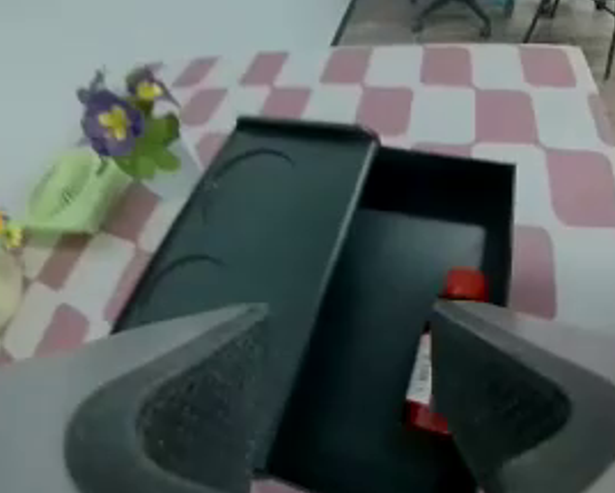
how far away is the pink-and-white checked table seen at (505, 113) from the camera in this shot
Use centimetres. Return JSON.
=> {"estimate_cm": 33.3}
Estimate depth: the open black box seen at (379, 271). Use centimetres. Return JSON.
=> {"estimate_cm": 30.6}
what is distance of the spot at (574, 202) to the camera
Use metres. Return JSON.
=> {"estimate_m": 0.270}
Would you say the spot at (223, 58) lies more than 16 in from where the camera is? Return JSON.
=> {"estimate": true}
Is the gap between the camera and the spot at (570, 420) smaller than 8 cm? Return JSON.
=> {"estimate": true}
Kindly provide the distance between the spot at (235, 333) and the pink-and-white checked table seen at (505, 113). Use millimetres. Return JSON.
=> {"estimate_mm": 376}
